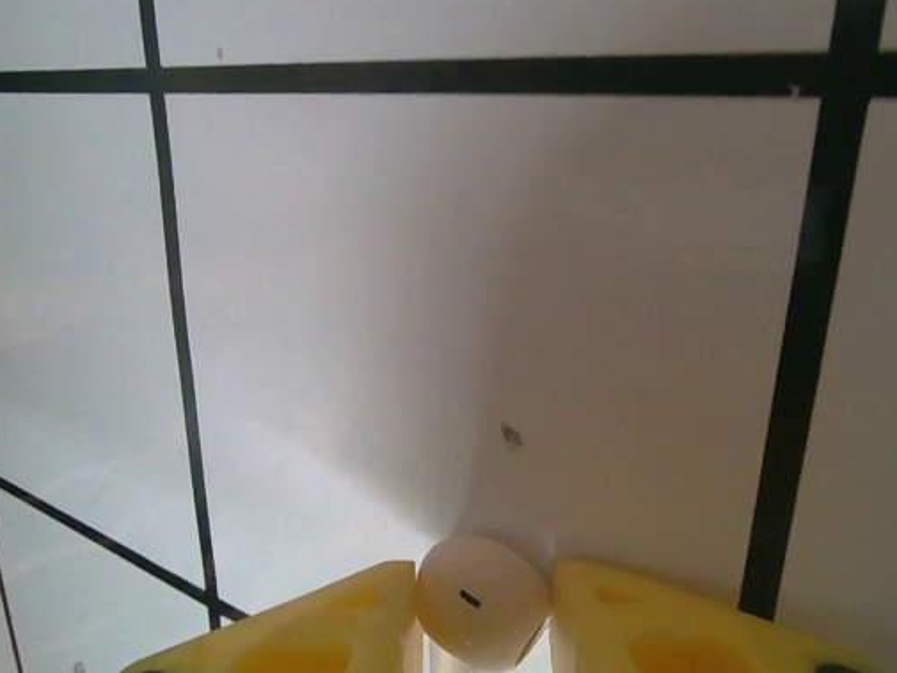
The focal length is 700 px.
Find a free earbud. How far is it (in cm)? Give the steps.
Position in the image: (478, 595)
Opposite edges: (420, 566), (539, 637)
Span in the image = sqrt((539 - 420)**2 + (637 - 566)**2) = 139 px
Actual span ~ 1.8 cm
Distance from the camera = focal length * actual span / span in the image = 700 * 1.8 / 139 = 9.1 cm
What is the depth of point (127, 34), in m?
0.11
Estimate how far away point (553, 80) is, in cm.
7.6
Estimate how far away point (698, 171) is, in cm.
7.1
